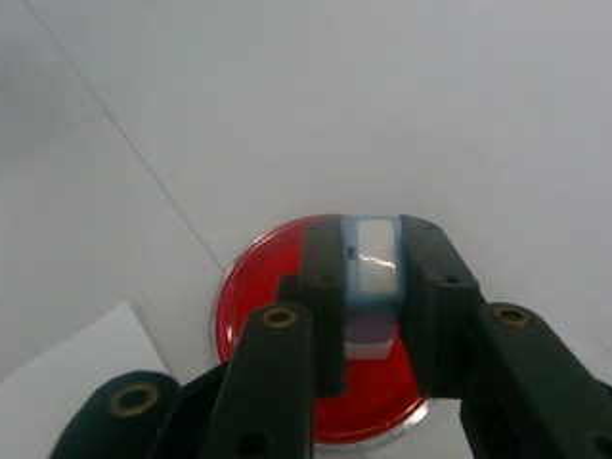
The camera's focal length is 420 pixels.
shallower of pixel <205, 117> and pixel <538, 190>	pixel <538, 190>
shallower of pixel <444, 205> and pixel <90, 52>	pixel <444, 205>
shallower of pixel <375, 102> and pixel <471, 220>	pixel <471, 220>
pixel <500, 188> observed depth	17.5 cm
